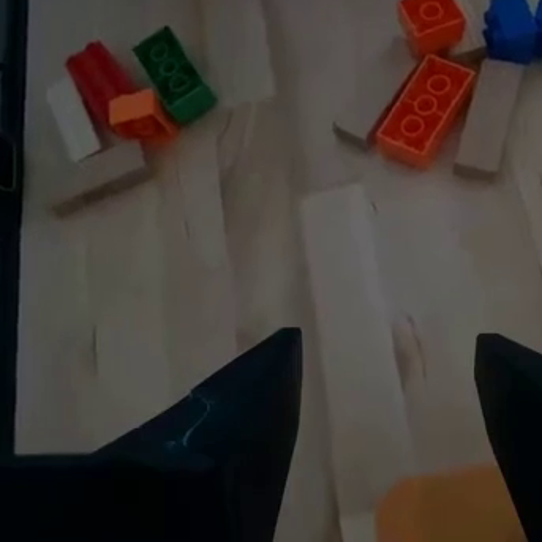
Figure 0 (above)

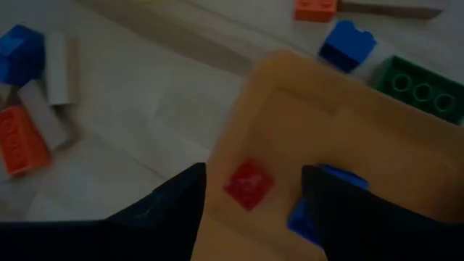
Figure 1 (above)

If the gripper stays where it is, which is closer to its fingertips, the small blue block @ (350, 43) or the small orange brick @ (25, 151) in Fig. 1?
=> small blue block
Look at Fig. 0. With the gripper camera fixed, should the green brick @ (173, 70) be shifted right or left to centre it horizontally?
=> right
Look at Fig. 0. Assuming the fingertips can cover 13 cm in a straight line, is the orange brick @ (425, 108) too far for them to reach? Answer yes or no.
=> yes
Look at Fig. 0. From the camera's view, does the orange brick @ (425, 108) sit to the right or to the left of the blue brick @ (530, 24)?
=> left
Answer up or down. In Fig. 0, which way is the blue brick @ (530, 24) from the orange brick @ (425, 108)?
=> up
